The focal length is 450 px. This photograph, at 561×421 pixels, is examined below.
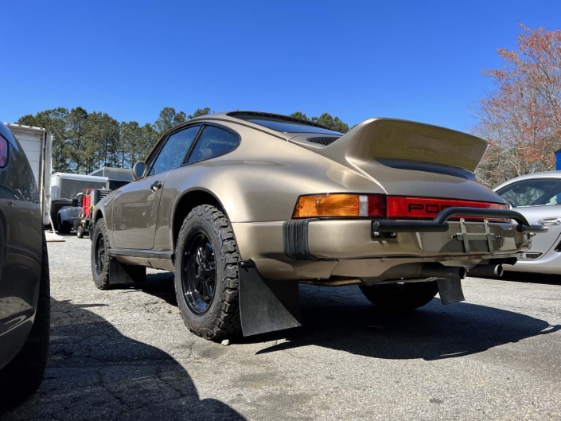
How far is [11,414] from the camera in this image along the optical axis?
5.93ft

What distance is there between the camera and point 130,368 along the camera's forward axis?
2.39m

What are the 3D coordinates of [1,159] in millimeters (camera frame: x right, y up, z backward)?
(-989, 180, -1579)

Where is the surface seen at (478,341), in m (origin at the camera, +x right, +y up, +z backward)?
(1.32, -0.88, -2.97)

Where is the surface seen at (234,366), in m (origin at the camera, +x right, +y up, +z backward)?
(-0.25, -0.85, -2.44)

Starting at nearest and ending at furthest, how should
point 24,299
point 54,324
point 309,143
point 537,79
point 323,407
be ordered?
1. point 24,299
2. point 323,407
3. point 309,143
4. point 54,324
5. point 537,79

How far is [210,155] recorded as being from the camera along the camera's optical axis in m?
3.36

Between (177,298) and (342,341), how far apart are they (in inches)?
46.4

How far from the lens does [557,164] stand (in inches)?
470

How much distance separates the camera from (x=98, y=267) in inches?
201

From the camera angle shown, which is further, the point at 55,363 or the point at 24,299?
the point at 55,363

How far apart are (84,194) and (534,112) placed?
16084mm

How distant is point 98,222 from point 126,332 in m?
2.39

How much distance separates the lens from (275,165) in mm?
2650

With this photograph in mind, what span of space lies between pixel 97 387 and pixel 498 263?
8.04 ft

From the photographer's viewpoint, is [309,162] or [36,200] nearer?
[36,200]

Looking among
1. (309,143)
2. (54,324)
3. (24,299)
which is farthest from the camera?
(54,324)

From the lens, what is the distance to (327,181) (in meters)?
2.37

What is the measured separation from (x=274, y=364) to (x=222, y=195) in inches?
41.0

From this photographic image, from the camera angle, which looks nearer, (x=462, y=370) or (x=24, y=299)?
(x=24, y=299)

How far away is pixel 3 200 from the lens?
1.49 meters

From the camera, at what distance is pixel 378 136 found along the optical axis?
254 cm

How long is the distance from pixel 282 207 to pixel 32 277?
1256 mm
